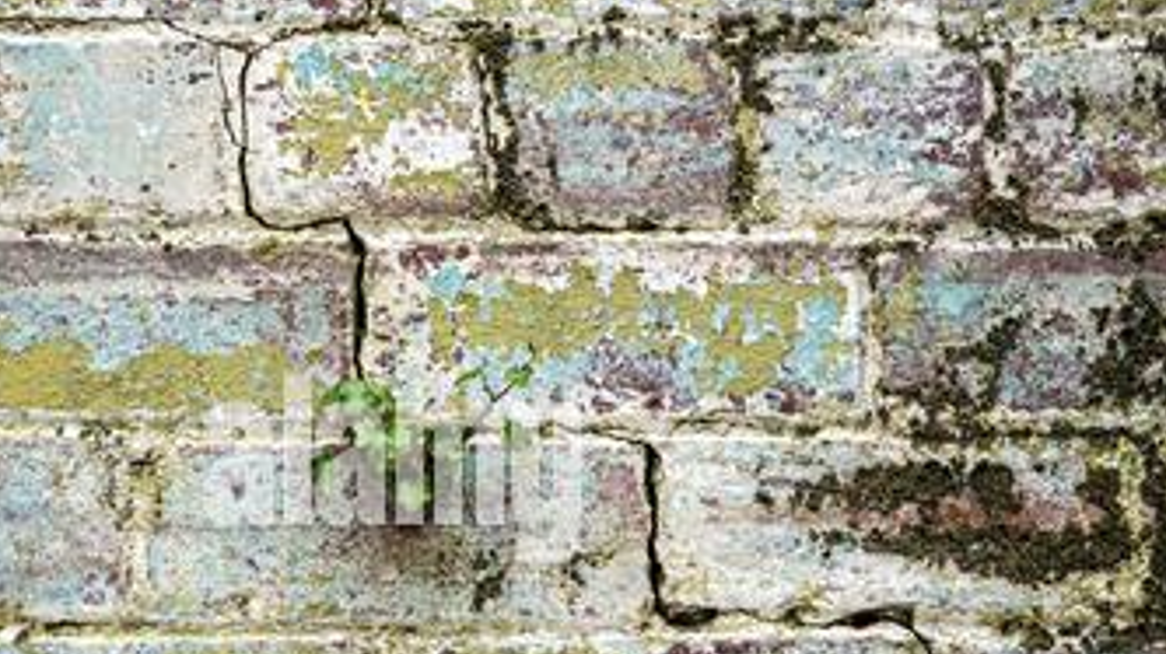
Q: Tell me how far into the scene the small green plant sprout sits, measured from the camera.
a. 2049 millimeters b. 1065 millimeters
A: b. 1065 millimeters
